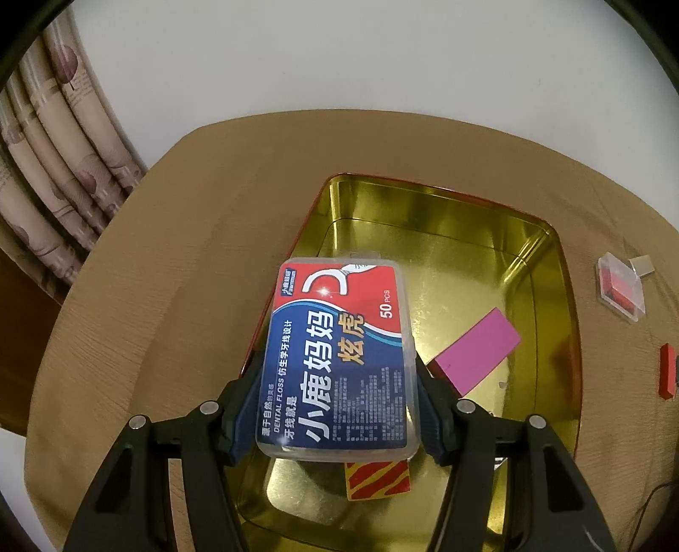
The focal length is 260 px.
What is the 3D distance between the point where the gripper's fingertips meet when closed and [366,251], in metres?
0.10

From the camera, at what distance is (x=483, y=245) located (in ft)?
0.64

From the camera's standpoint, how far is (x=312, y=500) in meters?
0.12

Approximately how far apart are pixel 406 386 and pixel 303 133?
34.9 cm

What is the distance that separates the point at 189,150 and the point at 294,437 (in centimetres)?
47.1

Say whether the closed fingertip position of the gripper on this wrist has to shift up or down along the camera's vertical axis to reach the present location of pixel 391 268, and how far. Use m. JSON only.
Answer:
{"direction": "up", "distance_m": 0.043}

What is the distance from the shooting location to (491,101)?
0.28 metres

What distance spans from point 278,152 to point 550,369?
358 millimetres

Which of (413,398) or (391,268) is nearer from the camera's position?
(413,398)

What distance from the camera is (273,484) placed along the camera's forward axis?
0.13m

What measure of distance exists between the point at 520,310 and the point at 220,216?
0.29m

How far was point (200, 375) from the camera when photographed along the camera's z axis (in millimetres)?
169

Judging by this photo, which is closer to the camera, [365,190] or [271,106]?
[365,190]

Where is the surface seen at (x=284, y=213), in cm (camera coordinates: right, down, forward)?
(-5.0, -7.0, 23.9)

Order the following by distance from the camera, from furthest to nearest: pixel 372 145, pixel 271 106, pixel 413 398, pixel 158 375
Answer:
pixel 271 106
pixel 372 145
pixel 158 375
pixel 413 398

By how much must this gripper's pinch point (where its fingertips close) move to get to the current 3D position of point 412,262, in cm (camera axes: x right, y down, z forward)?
(5.8, -5.4, 6.4)

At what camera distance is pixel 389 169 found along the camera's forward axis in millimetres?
261

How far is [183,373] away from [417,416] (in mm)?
171

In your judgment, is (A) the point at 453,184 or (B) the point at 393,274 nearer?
(B) the point at 393,274

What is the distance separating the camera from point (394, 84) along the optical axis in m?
0.31

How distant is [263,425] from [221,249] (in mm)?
186

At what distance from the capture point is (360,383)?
0.292ft

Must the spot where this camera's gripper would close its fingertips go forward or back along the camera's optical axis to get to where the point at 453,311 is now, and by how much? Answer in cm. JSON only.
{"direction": "forward", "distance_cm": 4.3}

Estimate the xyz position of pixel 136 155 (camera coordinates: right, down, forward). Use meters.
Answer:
(-0.581, -0.382, 0.524)

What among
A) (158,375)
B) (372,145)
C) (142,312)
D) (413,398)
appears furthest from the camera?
(372,145)

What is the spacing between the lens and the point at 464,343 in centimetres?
13.9

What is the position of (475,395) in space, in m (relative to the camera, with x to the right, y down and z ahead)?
(0.090, 0.070, 0.143)
